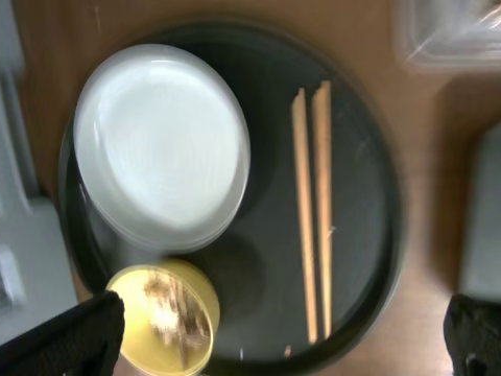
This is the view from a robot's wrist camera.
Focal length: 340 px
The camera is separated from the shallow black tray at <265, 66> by 0.30 metres.
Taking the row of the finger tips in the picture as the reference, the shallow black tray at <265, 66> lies above it.
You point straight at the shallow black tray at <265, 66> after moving 0.02 metres to the left and 0.04 metres up.
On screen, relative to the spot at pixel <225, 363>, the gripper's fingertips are higher.
